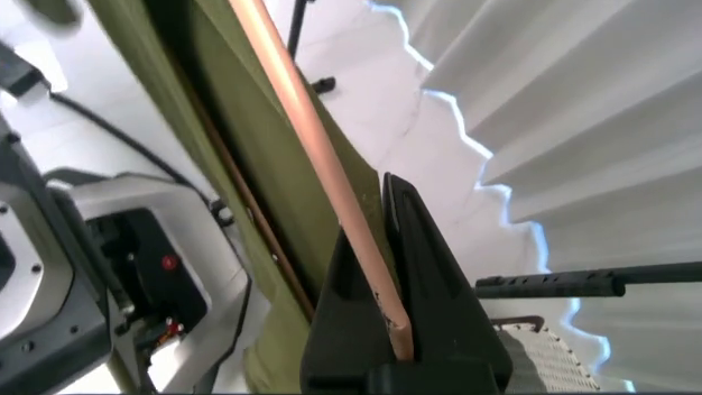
1. How far would I have to move to get from point column 501, row 245 to point column 700, row 74 in a straight line?
[A] 0.45 meters
[B] 0.71 meters
B
2. How far would I have to move to get from point column 644, row 115 to point column 31, row 137 in a straight line?
[A] 2.89 meters
[B] 1.54 meters
B
3. How far would I have to move to get from point column 111, row 303 to point column 535, row 134 in a straight line?
[A] 3.10 meters
[B] 1.89 meters
[C] 1.16 meters
[D] 5.09 meters
C
4. hey which is further back, point column 501, row 245 or point column 700, row 74
[A] point column 700, row 74
[B] point column 501, row 245
B
5. Quick one: depth of point column 602, row 229?
[A] 1.07 meters
[B] 1.59 meters
A
6. Tell me how far into the scene point column 644, row 115 sits, measured from the camera.
[A] 2.31 meters
[B] 1.39 meters
[C] 3.86 meters
[D] 0.83 meters
D
7. Can you tell me which is farther away, point column 31, row 137 or point column 111, row 303?
[A] point column 31, row 137
[B] point column 111, row 303
A
8. Distance from camera to point column 535, row 134: does it exceed 0.47 meters?
[A] Yes
[B] No
A
